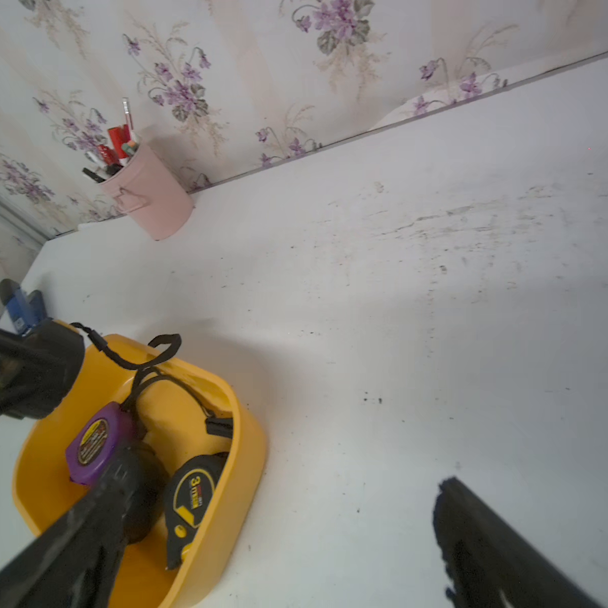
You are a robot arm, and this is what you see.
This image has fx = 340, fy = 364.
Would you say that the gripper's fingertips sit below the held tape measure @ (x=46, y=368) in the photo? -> yes
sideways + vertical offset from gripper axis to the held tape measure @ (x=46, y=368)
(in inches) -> 6.0 in left, 2.0 in down
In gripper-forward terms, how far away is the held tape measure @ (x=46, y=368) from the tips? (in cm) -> 12.2 cm
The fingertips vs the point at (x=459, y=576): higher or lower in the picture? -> higher
